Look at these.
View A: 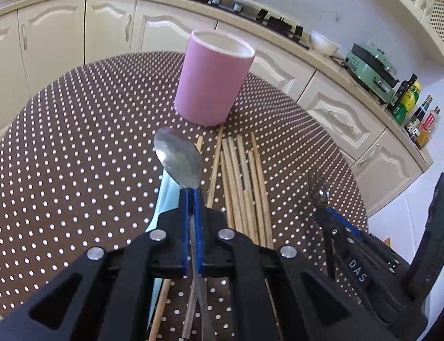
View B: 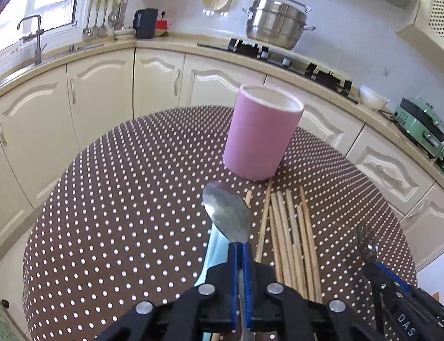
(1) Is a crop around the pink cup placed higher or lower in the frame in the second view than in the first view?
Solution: lower
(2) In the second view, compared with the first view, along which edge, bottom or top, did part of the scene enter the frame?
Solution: top
